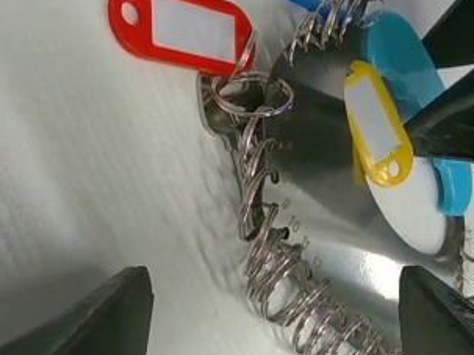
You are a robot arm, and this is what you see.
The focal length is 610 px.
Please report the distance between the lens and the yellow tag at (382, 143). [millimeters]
223 mm
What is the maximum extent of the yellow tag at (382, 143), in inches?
1.8 in
